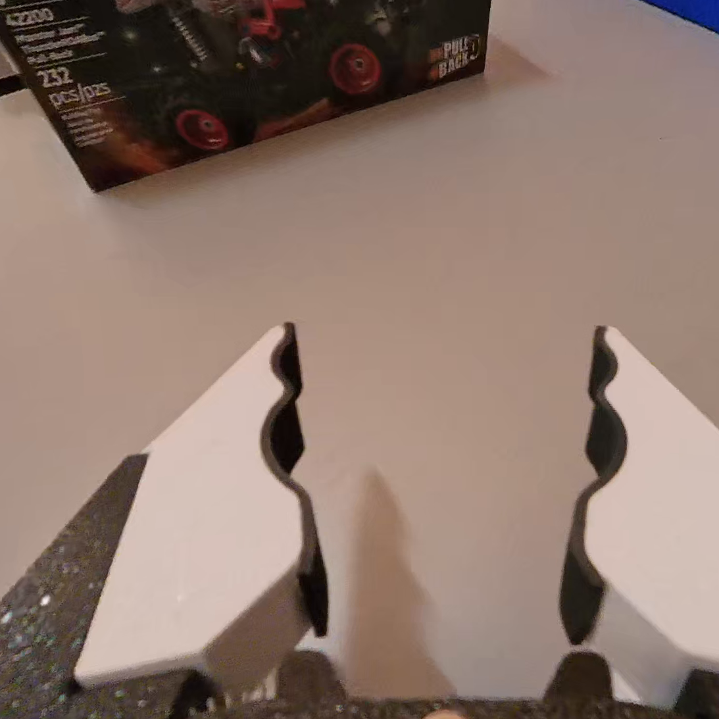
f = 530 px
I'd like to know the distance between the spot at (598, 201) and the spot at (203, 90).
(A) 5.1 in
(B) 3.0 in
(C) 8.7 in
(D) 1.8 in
C
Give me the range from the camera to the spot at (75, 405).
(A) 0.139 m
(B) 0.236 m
B
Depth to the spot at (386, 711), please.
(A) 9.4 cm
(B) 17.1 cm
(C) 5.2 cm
C
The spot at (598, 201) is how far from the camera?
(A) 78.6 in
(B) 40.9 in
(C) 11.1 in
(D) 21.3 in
C
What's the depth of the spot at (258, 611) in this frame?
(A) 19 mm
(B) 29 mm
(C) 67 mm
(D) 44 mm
C
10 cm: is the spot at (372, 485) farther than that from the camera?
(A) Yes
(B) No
A
